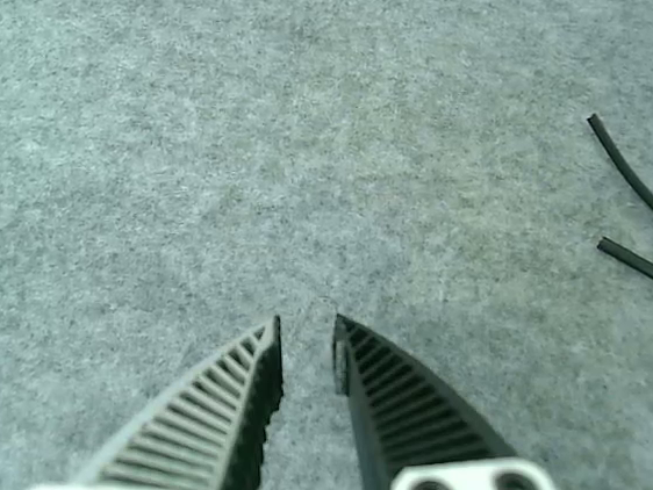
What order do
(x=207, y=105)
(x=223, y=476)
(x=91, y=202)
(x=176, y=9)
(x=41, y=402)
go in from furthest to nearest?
(x=176, y=9) → (x=207, y=105) → (x=91, y=202) → (x=41, y=402) → (x=223, y=476)

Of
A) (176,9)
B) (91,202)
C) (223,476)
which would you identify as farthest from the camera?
(176,9)

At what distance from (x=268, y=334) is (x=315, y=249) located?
9.8 cm

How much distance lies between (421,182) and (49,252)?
0.15 m

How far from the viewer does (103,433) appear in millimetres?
187

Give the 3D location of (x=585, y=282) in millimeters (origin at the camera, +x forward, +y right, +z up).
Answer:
(210, 104, -15)

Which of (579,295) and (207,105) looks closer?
(579,295)

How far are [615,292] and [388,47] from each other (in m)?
0.15

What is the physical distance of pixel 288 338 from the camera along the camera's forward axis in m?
0.20

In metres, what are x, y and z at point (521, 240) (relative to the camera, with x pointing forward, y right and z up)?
(0.217, 0.081, 0.002)

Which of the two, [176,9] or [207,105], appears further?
[176,9]

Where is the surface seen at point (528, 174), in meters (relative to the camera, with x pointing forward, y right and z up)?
(0.229, 0.088, 0.031)

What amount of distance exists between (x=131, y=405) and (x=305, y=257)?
84 millimetres

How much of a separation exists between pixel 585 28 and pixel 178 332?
24.2 centimetres

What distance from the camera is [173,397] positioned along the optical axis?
3.87 inches

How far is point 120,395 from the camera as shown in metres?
0.19

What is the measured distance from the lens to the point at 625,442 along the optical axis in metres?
0.19

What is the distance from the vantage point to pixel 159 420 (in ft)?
0.31

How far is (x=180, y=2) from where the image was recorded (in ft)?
0.87

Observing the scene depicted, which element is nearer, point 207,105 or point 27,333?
point 27,333

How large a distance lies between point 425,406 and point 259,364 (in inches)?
1.36

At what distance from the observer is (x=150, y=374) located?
0.643ft

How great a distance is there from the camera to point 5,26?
0.849 feet
